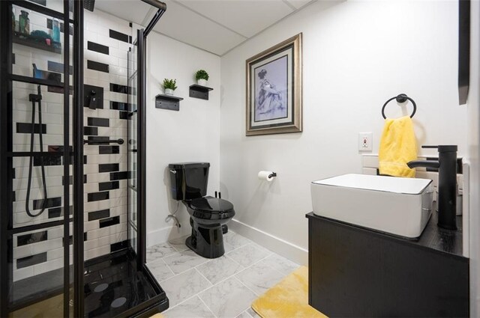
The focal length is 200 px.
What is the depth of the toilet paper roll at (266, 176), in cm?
193.1
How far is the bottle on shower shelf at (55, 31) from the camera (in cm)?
102.1
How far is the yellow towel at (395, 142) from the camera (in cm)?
119.5
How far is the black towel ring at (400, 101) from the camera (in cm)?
123.2
